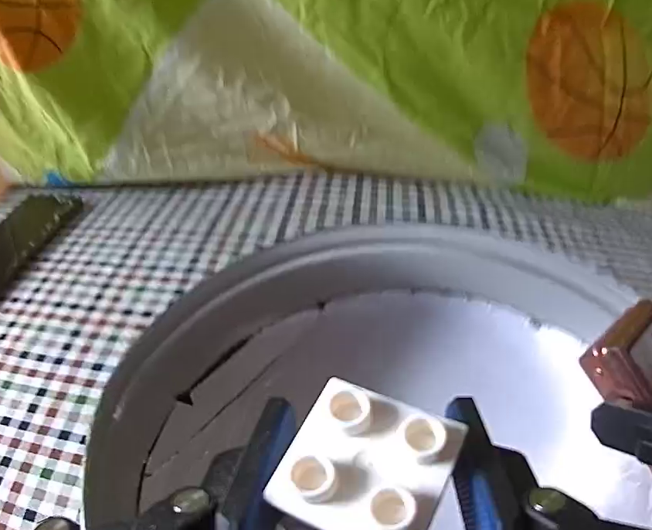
Pixel [221, 35] has a depth from the camera of 13.9 in.
Judging by eye, pixel [124, 118] is 14.9 in from the camera.
The z-distance from the camera to the white block at [365, 479] is 3.2 in.
The distance from the camera to pixel [211, 151] is 16.4 in.
From where the picture was taken, pixel [185, 241] is about 13.9 in away.
